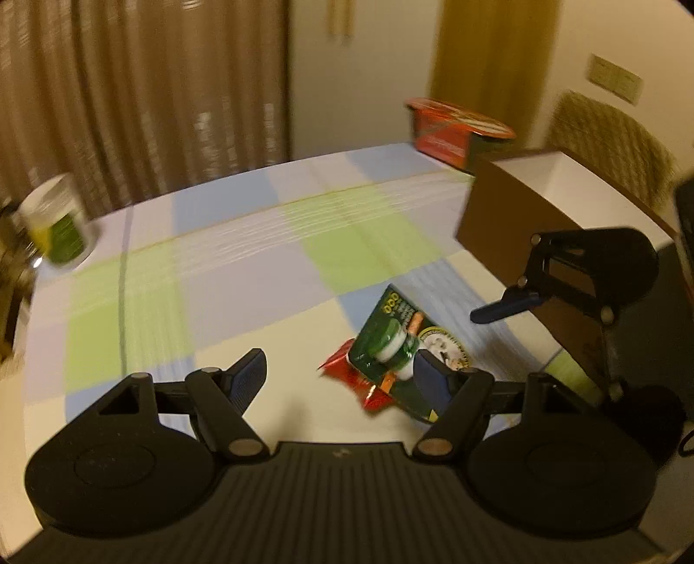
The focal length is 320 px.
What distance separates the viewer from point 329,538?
0.124 ft

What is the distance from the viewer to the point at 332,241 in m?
0.38

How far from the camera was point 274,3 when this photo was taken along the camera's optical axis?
2.941 ft

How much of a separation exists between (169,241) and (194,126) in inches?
41.91

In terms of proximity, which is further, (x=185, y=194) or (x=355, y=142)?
(x=355, y=142)

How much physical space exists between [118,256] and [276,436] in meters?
0.30

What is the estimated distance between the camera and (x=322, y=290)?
1.079 ft

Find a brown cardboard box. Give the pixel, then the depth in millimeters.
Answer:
(520, 208), 294 millimeters

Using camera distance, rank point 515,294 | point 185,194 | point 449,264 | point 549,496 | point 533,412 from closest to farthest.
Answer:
point 549,496, point 533,412, point 515,294, point 449,264, point 185,194

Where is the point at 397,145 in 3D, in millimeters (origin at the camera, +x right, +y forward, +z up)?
(111, 594, 257)

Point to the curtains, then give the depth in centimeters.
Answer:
(143,96), 93.5 centimeters

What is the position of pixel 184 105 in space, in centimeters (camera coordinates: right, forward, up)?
(-63.8, 107.1, 69.9)

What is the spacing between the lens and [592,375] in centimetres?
25.6

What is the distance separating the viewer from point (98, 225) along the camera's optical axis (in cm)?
37.8

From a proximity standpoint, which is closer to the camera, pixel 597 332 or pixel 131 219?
pixel 597 332

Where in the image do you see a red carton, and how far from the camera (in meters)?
[455, 130], 0.483 meters

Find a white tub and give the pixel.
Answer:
(58,226)

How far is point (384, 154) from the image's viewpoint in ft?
1.83

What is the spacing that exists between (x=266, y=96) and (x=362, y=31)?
2.062 feet

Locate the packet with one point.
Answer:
[410,347]

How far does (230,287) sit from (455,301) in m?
0.24

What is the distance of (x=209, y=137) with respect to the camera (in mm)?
1219
